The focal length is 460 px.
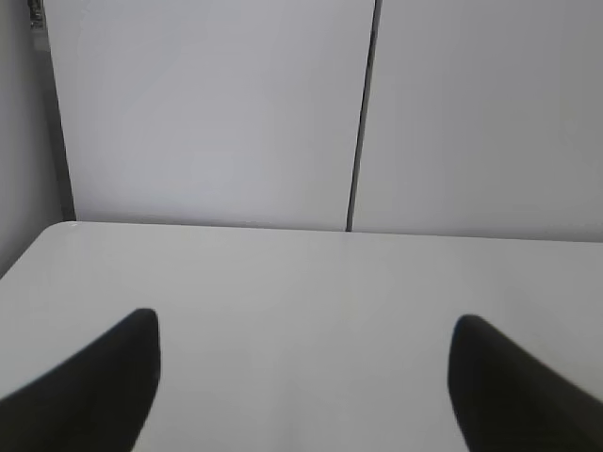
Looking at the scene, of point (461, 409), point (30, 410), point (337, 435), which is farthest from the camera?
point (337, 435)

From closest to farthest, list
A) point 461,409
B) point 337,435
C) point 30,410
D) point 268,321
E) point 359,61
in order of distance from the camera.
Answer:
point 30,410 → point 461,409 → point 337,435 → point 268,321 → point 359,61

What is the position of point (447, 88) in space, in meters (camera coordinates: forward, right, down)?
(0.583, 0.182, -0.153)

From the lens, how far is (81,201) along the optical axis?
65.5 centimetres

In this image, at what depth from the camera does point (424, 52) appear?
1.841 ft

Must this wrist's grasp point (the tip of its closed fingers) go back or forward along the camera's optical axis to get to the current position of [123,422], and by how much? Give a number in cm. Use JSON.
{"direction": "back", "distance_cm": 2.2}

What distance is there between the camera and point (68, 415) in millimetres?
76

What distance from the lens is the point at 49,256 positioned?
55.9cm

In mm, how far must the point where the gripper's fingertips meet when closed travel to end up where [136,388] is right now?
43

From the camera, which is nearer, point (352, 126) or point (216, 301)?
point (216, 301)

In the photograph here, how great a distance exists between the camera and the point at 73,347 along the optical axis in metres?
0.432

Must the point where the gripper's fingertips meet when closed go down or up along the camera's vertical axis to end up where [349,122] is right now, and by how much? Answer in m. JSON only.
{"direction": "up", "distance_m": 0.145}

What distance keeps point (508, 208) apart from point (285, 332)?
1.298 feet

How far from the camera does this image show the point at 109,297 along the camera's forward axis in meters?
0.499

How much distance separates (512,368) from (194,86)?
0.549 metres

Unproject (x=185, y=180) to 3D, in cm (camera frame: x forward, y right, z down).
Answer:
(63.8, -16.0, -4.2)

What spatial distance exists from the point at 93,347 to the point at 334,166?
1.795 ft

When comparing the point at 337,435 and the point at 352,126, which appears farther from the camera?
the point at 352,126

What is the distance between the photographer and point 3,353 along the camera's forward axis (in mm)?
419

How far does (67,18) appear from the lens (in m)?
0.542

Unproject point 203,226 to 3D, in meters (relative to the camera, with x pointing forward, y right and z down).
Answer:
(0.672, -0.141, 0.023)

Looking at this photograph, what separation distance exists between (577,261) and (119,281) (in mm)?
583

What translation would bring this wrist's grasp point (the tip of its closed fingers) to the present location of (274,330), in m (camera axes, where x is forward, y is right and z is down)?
(0.348, -0.029, 0.089)

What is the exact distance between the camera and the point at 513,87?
23.09 inches

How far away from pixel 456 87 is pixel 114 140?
0.445 m

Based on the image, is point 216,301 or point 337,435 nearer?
point 337,435

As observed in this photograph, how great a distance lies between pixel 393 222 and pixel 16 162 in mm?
504
